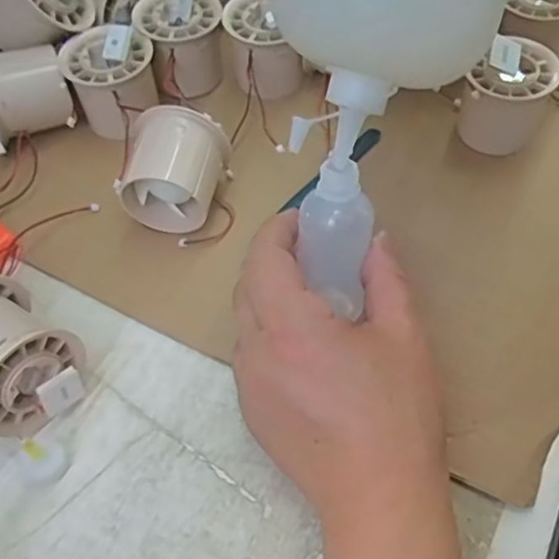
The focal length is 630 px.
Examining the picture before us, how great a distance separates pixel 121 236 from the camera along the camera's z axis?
0.376m

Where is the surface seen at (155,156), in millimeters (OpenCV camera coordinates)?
(-66, -65, 343)

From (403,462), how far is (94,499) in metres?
0.152

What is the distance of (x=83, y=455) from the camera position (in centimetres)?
30.9

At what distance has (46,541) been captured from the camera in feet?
0.951

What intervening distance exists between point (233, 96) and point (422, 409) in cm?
28.6

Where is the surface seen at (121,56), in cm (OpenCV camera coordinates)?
(-9.6, -13.5, 39.5)

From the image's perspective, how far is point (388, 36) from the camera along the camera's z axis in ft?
0.769

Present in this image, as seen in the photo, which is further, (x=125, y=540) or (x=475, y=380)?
(x=475, y=380)

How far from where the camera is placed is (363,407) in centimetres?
23.9

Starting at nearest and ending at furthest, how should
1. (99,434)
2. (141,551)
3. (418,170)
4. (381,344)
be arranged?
1. (381,344)
2. (141,551)
3. (99,434)
4. (418,170)

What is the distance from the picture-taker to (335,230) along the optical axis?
0.930ft

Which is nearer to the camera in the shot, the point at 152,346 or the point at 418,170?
the point at 152,346

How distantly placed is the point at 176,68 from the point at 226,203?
0.331 ft

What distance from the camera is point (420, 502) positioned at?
0.230 m

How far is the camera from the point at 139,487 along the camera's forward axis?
0.301 metres

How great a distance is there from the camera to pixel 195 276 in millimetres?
360

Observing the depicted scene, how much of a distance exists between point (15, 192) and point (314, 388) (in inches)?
9.99

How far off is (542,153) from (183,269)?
0.237 m

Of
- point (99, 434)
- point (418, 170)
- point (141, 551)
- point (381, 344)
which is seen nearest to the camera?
point (381, 344)

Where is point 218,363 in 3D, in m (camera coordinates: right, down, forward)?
(-0.032, 0.044, 0.334)

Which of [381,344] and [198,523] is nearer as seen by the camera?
[381,344]

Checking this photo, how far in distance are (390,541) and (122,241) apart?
23.0cm
